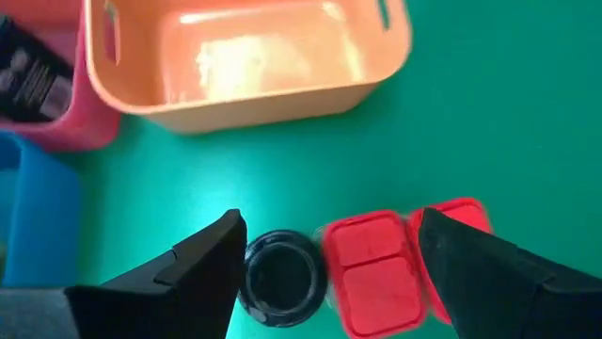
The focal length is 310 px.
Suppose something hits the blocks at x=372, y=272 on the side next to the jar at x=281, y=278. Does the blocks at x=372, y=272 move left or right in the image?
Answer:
right
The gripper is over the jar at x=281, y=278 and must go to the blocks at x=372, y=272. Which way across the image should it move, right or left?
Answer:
right
